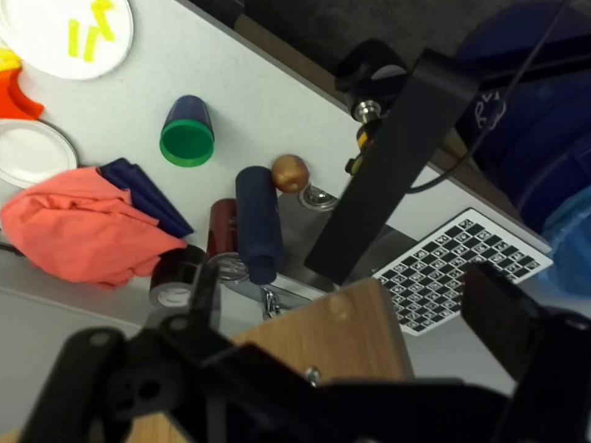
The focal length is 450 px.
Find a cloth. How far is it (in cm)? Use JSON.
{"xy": [86, 237], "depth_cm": 86.6}
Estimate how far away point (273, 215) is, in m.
0.758
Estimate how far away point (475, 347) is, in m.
1.211
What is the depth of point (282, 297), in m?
1.102
